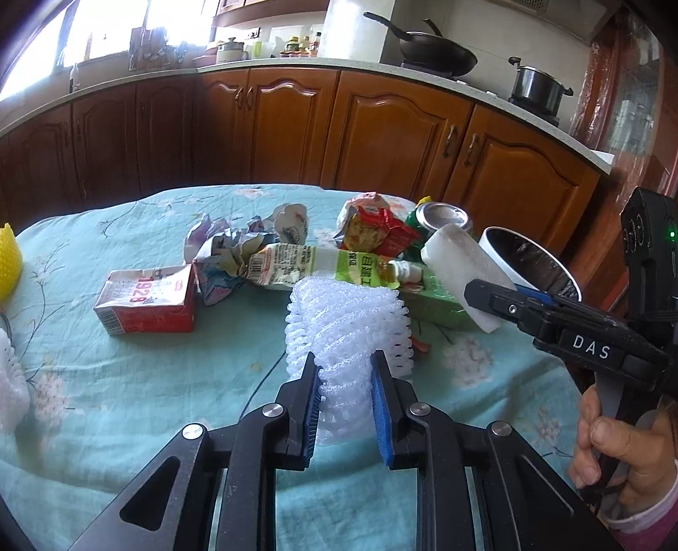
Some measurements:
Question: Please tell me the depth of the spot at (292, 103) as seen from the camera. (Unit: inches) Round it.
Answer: 35 in, roughly.

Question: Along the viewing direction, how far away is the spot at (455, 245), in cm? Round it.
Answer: 17 cm, roughly.

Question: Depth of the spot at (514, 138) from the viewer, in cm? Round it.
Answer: 60 cm.

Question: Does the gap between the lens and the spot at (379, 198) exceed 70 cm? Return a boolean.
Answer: False

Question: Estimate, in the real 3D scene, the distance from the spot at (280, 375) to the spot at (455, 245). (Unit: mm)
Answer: It's about 150 mm.

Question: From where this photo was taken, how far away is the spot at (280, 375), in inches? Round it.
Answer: Approximately 7 in.

